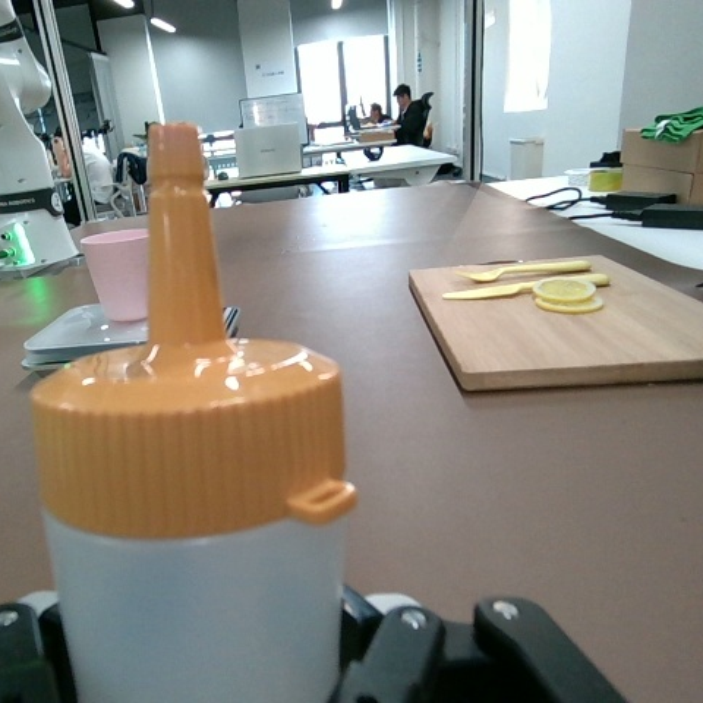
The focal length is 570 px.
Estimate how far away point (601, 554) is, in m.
0.268
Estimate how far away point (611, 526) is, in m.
0.284
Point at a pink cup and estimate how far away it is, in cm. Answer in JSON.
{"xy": [116, 255], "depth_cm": 54.2}
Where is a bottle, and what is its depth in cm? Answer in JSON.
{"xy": [198, 497], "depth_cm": 8.3}
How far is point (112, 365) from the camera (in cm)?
9.6
